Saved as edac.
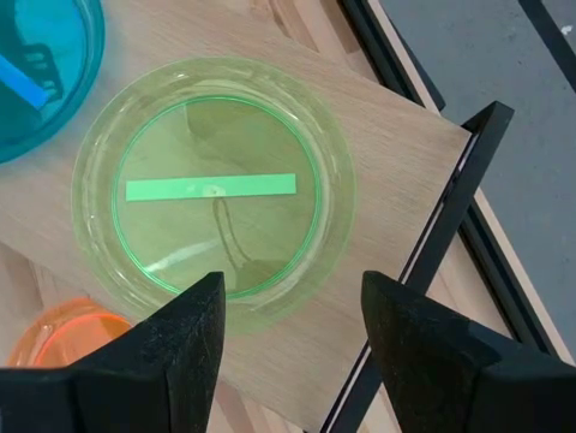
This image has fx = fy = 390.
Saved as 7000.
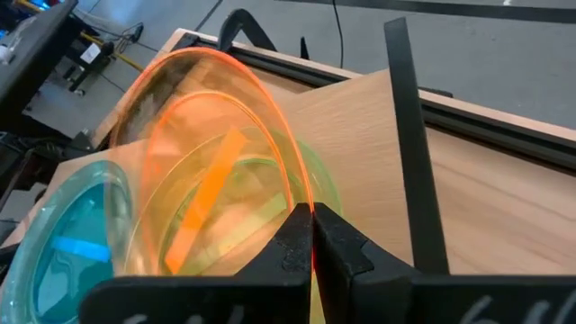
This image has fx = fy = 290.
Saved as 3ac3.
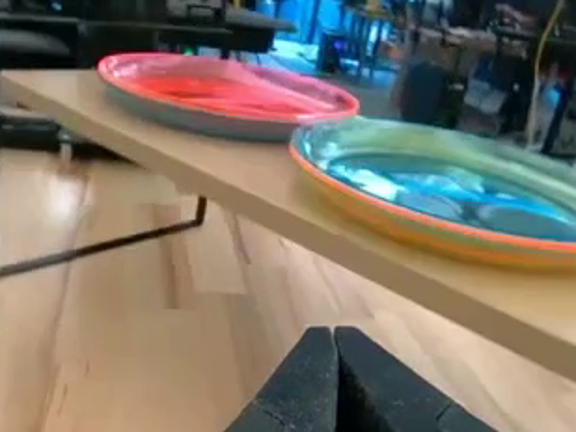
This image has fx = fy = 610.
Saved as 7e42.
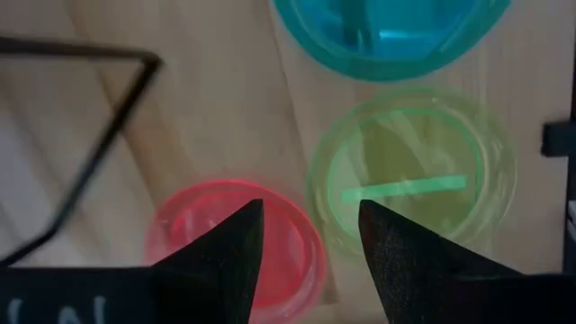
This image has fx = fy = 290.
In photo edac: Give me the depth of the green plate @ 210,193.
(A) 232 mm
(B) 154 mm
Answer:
(A) 232 mm
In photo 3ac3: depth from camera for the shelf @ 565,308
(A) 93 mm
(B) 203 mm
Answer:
(B) 203 mm
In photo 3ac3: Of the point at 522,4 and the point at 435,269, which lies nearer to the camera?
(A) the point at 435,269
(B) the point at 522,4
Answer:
(A) the point at 435,269
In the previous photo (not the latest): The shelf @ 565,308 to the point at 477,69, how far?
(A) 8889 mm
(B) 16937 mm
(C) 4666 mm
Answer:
(C) 4666 mm
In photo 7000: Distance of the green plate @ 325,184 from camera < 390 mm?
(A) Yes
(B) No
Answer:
(A) Yes
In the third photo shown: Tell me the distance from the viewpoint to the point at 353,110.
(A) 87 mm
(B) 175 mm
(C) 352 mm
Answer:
(C) 352 mm
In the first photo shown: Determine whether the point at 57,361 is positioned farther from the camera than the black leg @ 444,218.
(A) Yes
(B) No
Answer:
(A) Yes
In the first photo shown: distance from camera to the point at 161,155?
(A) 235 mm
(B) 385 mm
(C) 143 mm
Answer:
(A) 235 mm
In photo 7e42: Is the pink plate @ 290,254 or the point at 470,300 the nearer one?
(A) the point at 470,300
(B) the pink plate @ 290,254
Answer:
(A) the point at 470,300
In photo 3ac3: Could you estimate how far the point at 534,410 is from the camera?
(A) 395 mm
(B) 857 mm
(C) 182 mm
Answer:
(A) 395 mm
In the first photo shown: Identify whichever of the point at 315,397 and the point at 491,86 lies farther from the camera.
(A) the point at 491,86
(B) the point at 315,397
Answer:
(A) the point at 491,86
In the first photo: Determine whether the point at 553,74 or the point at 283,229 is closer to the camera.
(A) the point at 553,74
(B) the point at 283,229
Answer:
(B) the point at 283,229
